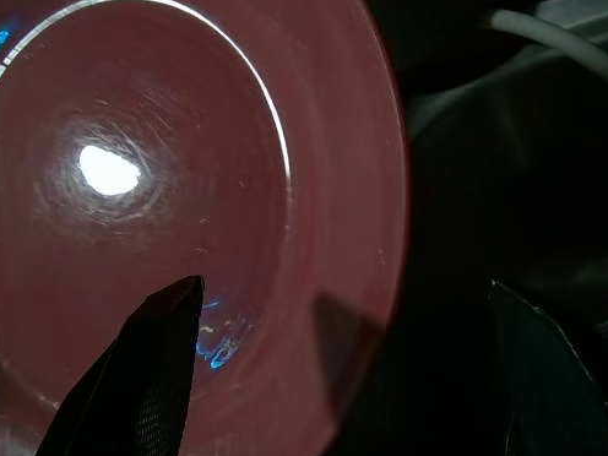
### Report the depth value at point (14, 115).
182 millimeters.

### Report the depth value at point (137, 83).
162 millimeters.

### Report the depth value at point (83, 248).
169 millimeters.

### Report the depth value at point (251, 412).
134 millimeters.

